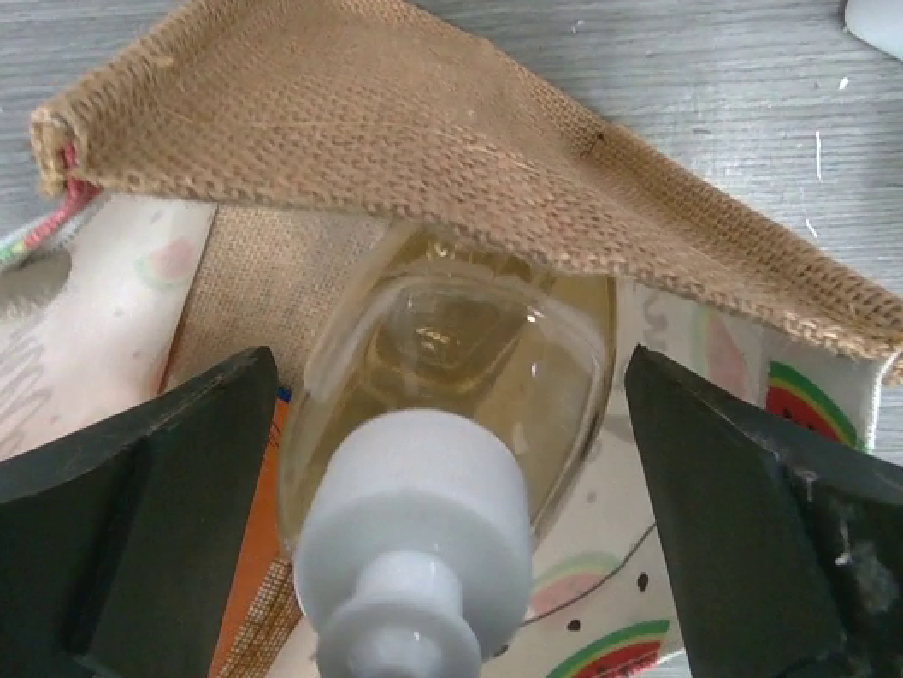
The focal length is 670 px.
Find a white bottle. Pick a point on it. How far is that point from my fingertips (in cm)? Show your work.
Where the fingertips would meet: pixel (449, 365), depth ≈ 14.9 cm
White bottle: pixel (413, 577), depth ≈ 8.0 cm
Forward = object depth - fingertip depth = 8.0 - 14.9 = -6.9 cm
Right of the fingertips ≈ -0.3 cm
Down from the fingertips ≈ 1.7 cm
Straight-line distance = sqrt(forward^2 + right^2 + down^2) = sqrt((-6.9)^2 + (-0.3)^2 + 1.7^2) = 7.1 cm
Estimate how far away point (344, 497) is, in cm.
8.9
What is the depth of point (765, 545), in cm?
8.4
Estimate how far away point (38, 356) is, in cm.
19.7
